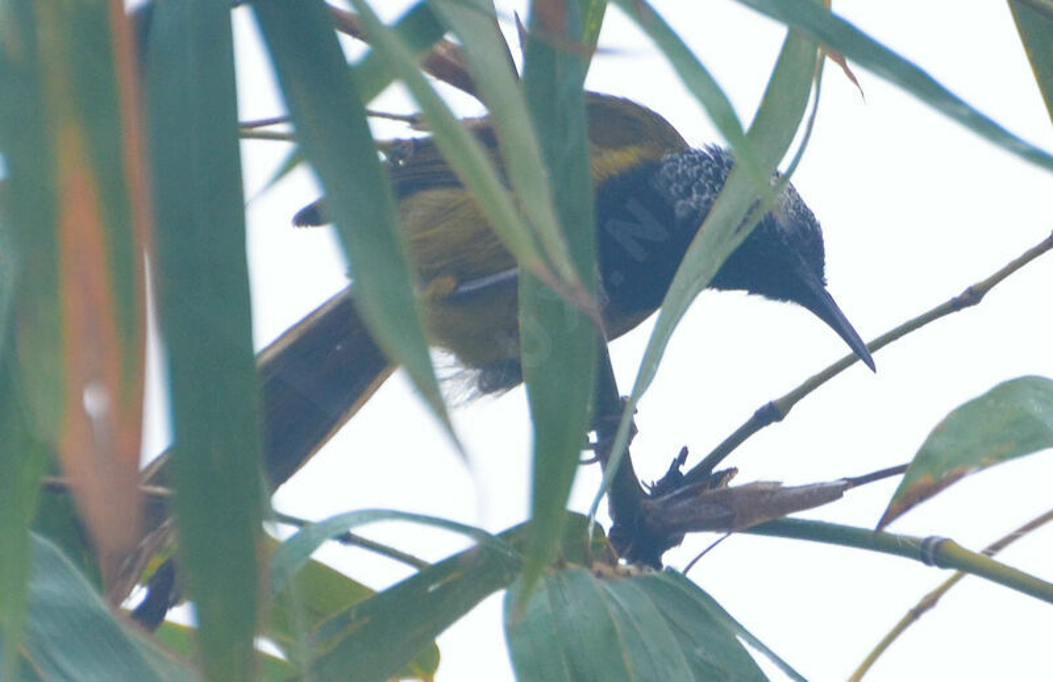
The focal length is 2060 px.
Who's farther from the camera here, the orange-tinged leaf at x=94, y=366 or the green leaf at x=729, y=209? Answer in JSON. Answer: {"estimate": "green leaf"}
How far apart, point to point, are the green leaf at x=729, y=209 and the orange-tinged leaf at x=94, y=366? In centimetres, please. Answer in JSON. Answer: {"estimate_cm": 17.6}
